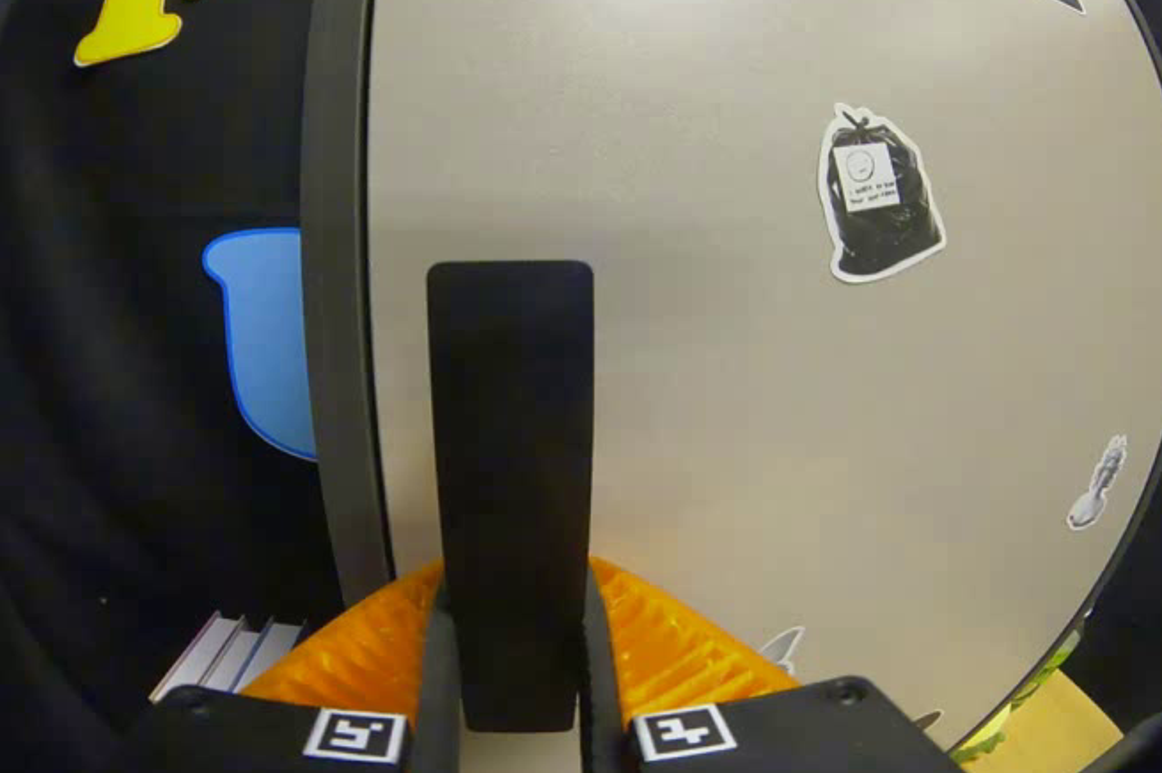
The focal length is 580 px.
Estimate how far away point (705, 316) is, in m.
0.13
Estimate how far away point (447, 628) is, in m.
0.10
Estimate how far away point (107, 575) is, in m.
0.58
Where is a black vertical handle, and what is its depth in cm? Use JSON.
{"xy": [511, 307], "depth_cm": 9.3}
